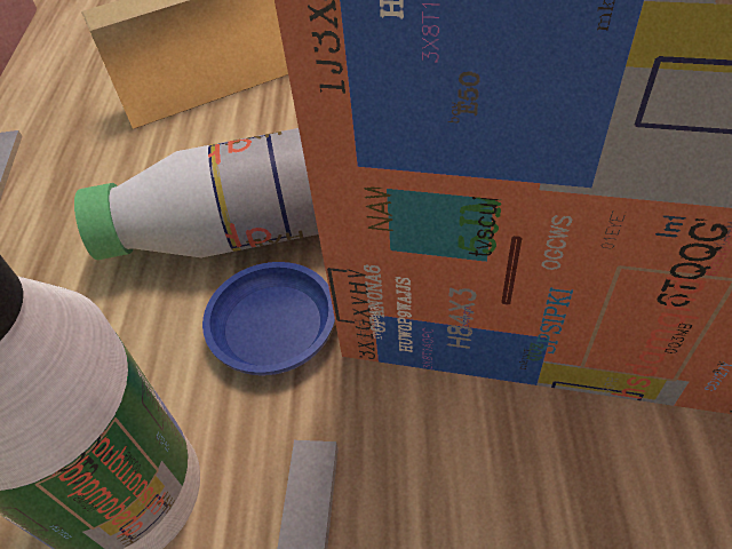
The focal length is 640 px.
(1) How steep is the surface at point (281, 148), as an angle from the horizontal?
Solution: approx. 6 degrees
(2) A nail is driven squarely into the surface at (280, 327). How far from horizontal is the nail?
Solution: approx. 90 degrees
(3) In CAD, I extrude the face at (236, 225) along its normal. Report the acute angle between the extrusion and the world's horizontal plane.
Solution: approx. 12 degrees
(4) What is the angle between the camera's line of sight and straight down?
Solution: approx. 39 degrees
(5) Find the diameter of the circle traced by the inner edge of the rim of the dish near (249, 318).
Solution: approx. 5 cm
